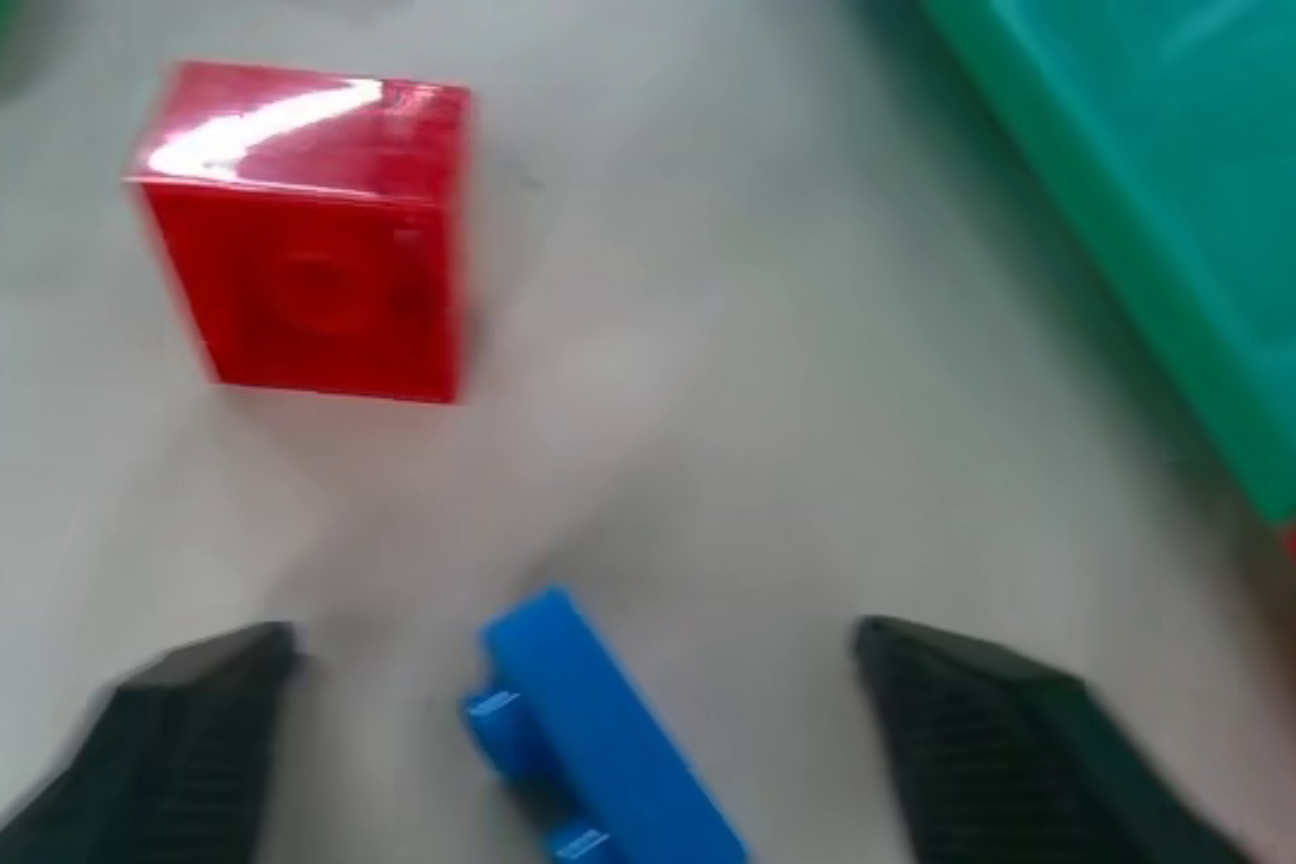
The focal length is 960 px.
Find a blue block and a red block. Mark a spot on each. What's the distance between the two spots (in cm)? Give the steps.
Blue block: at (646, 850), depth ~ 8.4 cm
Red block: at (298, 190), depth ~ 9.1 cm
Gap in the image plane ~ 6.9 cm
Depth gap = 9.1 - 8.4 = 0.7 cm
Distance = sqrt(gap in the image plane**2 + depth gap**2) = sqrt(6.9**2 + 0.7**2) = 6.9 cm
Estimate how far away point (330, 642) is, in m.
0.104
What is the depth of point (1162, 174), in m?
0.105
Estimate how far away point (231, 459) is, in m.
0.111
